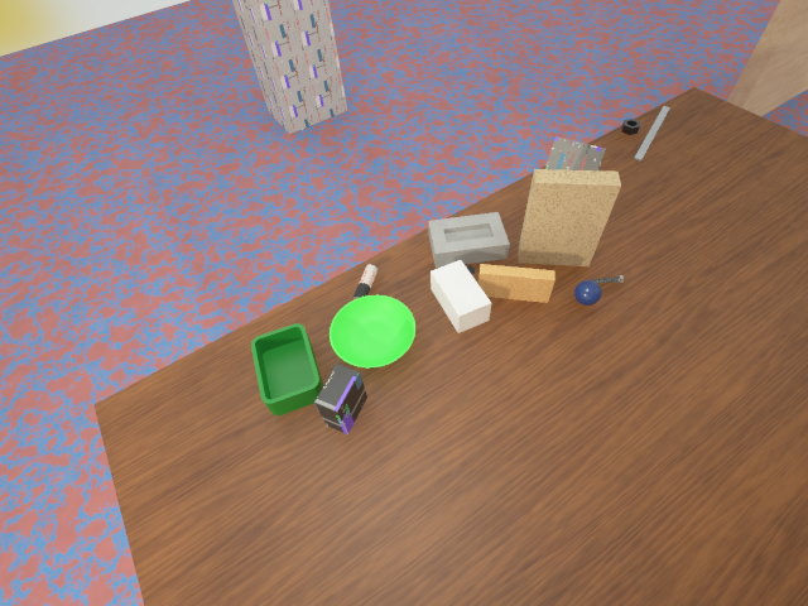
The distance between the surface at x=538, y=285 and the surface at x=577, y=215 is 5 inches.
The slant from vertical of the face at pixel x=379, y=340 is 90°.
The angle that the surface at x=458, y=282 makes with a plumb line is 90°.
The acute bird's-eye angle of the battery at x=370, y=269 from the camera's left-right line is 74°.
